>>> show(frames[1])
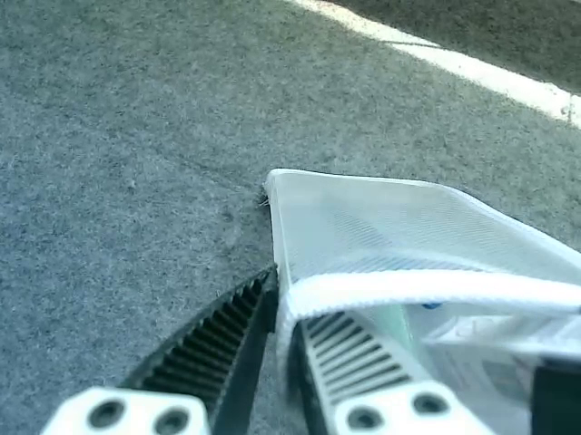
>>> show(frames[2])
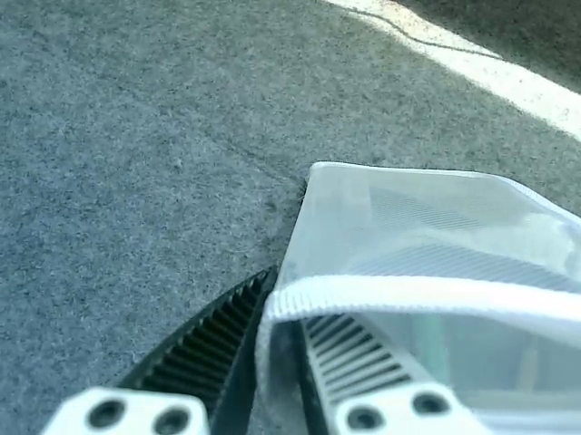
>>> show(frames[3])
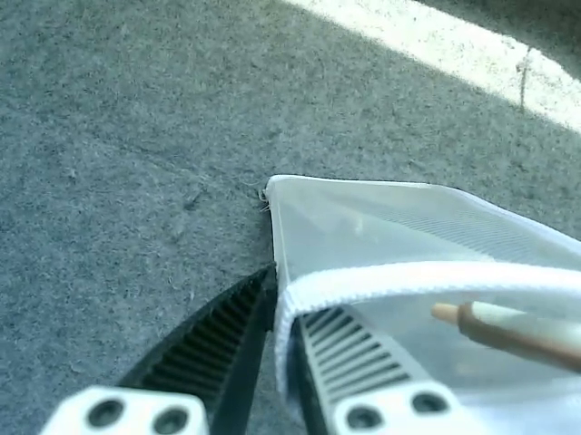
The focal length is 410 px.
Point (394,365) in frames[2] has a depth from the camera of 8.7cm.
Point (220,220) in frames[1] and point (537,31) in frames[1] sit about 32.6cm from each other.
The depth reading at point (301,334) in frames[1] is 10.8cm.
